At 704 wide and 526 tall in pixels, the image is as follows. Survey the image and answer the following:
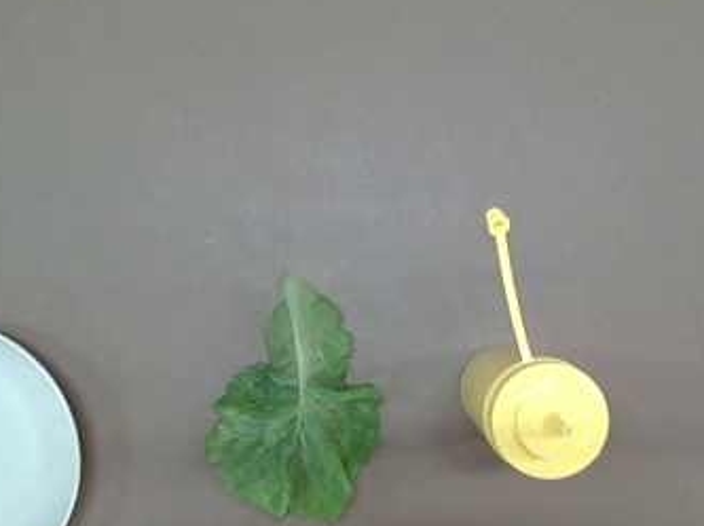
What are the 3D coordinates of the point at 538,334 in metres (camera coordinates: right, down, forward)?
(0.133, 0.052, 0.579)

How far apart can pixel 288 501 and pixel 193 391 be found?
0.342 feet

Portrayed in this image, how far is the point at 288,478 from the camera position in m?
0.56

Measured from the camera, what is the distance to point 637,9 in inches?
23.22

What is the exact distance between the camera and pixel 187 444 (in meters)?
0.58

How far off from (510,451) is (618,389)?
19.4 cm

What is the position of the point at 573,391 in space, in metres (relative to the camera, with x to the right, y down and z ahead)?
(0.114, 0.066, 0.413)

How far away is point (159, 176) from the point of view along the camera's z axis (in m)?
0.59

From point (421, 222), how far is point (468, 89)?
0.10 m

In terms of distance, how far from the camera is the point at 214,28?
0.60 m

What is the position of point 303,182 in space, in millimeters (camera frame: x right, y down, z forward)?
(-34, -56, 591)

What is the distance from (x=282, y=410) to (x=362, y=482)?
79 millimetres

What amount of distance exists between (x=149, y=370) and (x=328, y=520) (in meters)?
0.17

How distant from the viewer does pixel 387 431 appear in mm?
580

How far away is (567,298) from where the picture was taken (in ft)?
1.90

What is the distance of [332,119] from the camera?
59.3cm

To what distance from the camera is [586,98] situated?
0.59 meters

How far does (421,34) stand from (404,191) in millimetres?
110
